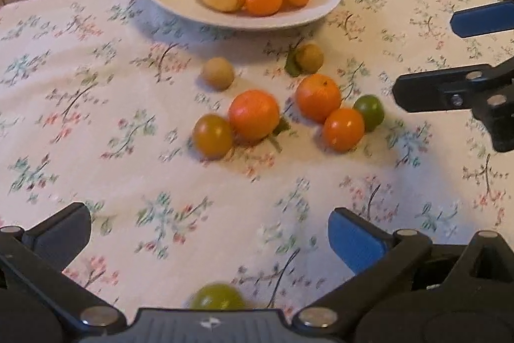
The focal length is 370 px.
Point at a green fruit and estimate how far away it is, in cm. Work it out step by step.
Position in the image: (368, 104)
Edges: (362, 95), (378, 125)
Span in pixels = sqrt((378 - 362)**2 + (125 - 95)**2) = 34 px
Actual span ~ 2.7 cm
Depth = focal length * actual span / span in pixels = 370 * 2.7 / 34 = 29.4 cm
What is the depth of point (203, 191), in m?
0.251
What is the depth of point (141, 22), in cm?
37.6
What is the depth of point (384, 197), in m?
0.247
